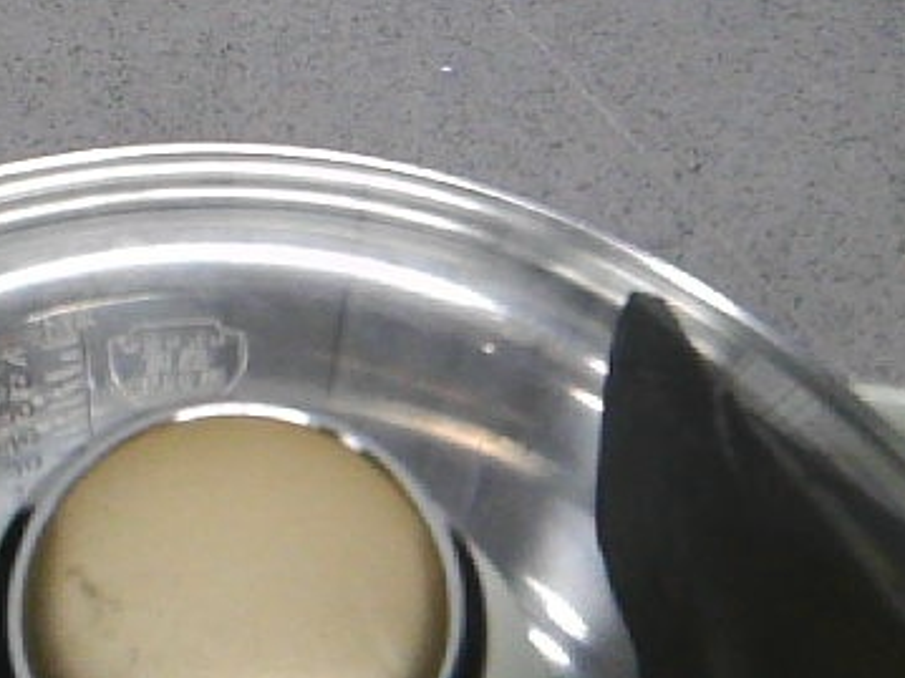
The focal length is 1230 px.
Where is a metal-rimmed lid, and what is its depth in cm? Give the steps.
Location: (235, 606)
Edges: (11, 608), (460, 608)
Size in the image = 460 - 11 = 449 px
Physical size ~ 3.9 cm
Distance = focal length * physical size / size in the image = 1230 * 3.9 / 449 = 10.7 cm
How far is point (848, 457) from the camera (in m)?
0.198
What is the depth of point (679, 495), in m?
0.101
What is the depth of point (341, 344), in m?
0.230
